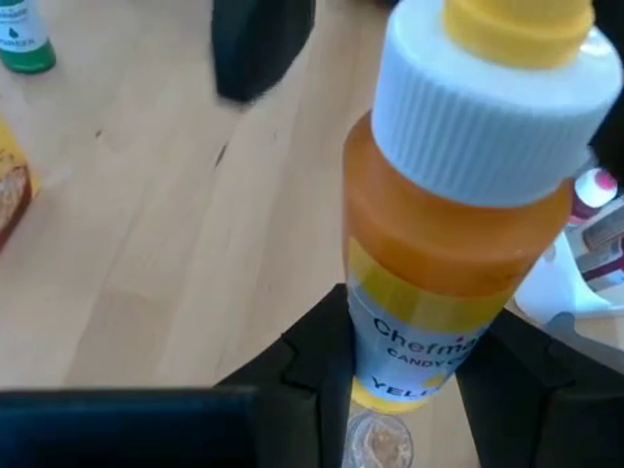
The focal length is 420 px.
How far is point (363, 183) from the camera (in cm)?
5.9
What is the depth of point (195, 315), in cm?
28.0
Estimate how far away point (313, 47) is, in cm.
42.9
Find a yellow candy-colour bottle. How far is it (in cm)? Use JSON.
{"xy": [499, 86], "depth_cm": 4.3}
